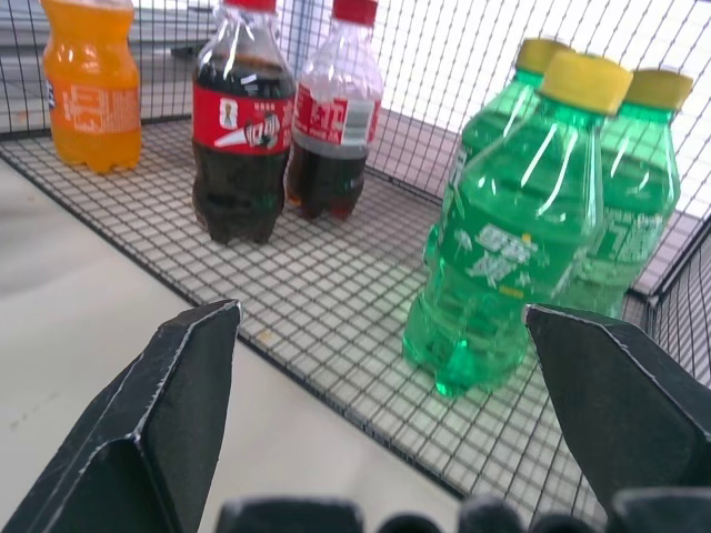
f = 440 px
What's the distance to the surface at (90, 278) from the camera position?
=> Looks like 10.0 in.
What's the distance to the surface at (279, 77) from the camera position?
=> Looks like 10.3 in.
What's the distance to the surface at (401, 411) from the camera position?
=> Looks like 8.7 in.
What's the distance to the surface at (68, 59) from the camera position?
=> Looks like 11.9 in.
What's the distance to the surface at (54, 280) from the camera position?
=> Looks like 9.7 in.
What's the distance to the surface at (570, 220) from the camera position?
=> Looks like 6.6 in.
